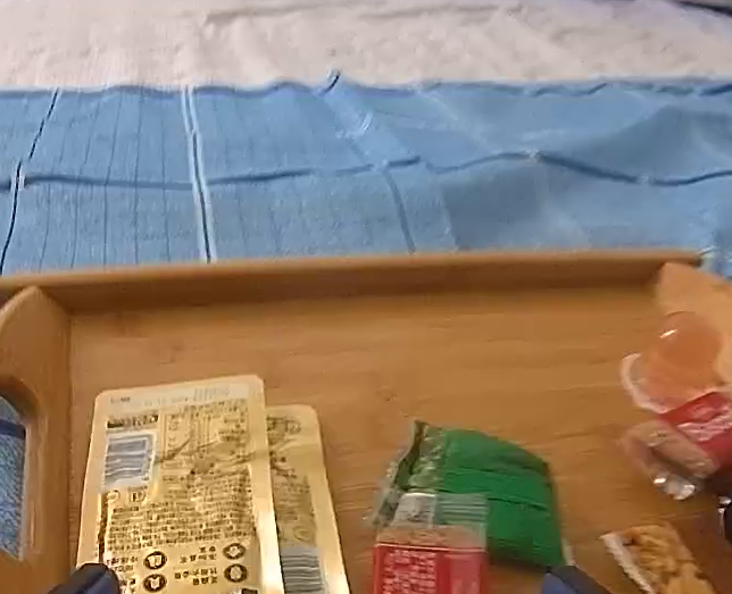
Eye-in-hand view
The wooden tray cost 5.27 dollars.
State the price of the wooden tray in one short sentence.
The wooden tray cost 5.27 dollars.

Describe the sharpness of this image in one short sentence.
The image is somewhat soft and blurry, so the small print is hard to read.

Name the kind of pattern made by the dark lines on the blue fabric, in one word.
Checked

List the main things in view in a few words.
Wooden tray, gold pouches, green packet, other small packets, blue cloth

What is the distance between the camera and the wooden tray at (364, 323)? Answer in millimetres. No need to be exact. Tell me briefly.
Looks like 377 mm.

